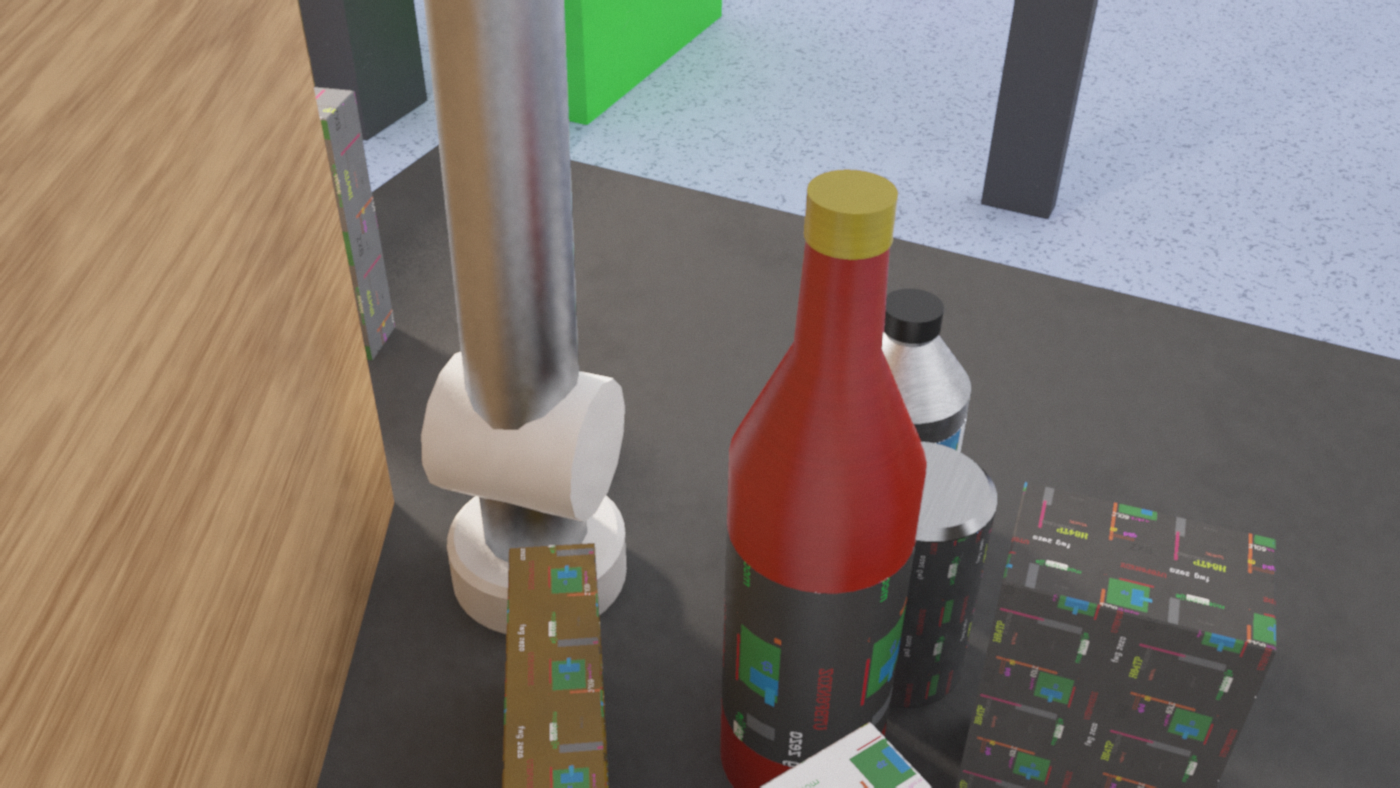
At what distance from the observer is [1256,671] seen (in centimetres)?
45.5

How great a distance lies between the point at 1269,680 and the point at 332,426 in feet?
1.584

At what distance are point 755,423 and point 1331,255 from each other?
223.6cm

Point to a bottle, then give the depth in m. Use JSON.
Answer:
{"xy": [821, 505], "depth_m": 0.452}

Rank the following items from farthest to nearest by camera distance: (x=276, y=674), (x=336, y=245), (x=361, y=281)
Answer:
(x=361, y=281)
(x=336, y=245)
(x=276, y=674)

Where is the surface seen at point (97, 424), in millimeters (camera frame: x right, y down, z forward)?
(-175, 9, 364)

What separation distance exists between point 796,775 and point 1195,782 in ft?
0.671

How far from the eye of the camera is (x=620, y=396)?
24.87 inches

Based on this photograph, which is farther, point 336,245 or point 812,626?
point 336,245

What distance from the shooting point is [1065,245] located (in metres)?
2.376

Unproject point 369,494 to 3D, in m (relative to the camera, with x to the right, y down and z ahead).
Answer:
(-0.178, 0.054, 0.675)

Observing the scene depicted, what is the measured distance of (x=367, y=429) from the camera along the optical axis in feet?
2.198

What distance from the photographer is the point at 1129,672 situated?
47.7 centimetres

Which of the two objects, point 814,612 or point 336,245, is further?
point 336,245

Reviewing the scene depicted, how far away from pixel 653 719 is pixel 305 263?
0.888 ft

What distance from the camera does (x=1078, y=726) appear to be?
1.652 ft

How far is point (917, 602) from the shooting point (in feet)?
1.860

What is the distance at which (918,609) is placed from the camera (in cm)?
57.0
